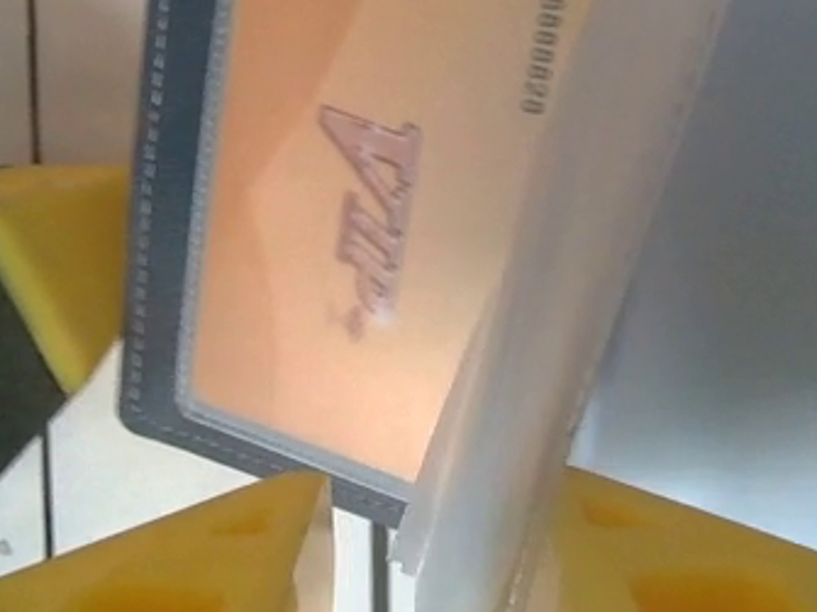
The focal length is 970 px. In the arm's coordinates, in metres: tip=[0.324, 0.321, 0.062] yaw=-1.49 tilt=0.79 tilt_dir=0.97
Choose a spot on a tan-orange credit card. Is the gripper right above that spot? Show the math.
Tan-orange credit card: pixel (357, 179)
Going straight down, the gripper lands at: (621, 424)
Offset right in the image ≈ -0.034 m
Offset up in the image ≈ 0.032 m
Image right, in the arm's axes = (cos(yaw), sin(yaw)) = (cos(-1.49), sin(-1.49)) = (0.081, -0.997)
Image up, in the arm's axes = (-sin(yaw), cos(yaw)) = (0.997, 0.081)
Move = offset right × image right + offset up × image up = -0.034 × (0.081, -0.997) + 0.032 × (0.997, 0.081) = (0.029, 0.036) m
New position = tip + move = (0.324, 0.321) + (0.029, 0.036) = (0.353, 0.357) m
Length of the move = √(0.029² + 0.036²) = 0.046 m
Lined up (within 0.02 m)? 0.046 ≥ 0.02, so no
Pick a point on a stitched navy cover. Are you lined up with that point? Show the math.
Stitched navy cover: pixel (167, 57)
Going straight down, the gripper lands at: (621, 424)
Offset right in the image ≈ -0.065 m
Offset up in the image ≈ 0.051 m
Image right, in the arm's axes = (cos(yaw), sin(yaw)) = (cos(-1.49), sin(-1.49)) = (0.081, -0.997)
Image up, in the arm's axes = (-sin(yaw), cos(yaw)) = (0.997, 0.081)
Move = offset right × image right + offset up × image up = -0.065 × (0.081, -0.997) + 0.051 × (0.997, 0.081) = (0.046, 0.069) m
New position = tip + move = (0.324, 0.321) + (0.046, 0.069) = (0.370, 0.390) m
Length of the move = √(0.046² + 0.069²) = 0.083 m
Lined up (within 0.02 m)? 0.083 ≥ 0.02, so no
